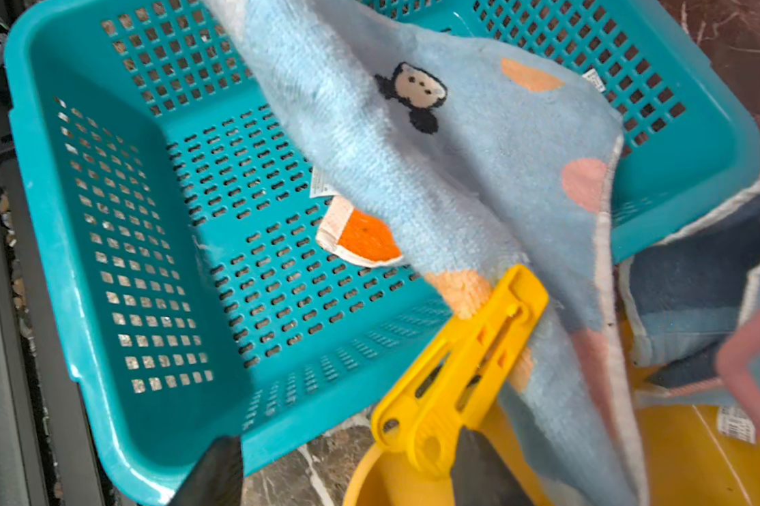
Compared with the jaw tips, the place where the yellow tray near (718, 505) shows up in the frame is lower.
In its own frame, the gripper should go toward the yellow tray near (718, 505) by 21.5 cm right and 17.8 cm down.
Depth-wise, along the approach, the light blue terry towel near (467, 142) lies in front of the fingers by 17.6 cm.
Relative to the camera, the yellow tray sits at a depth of 26.3 cm.
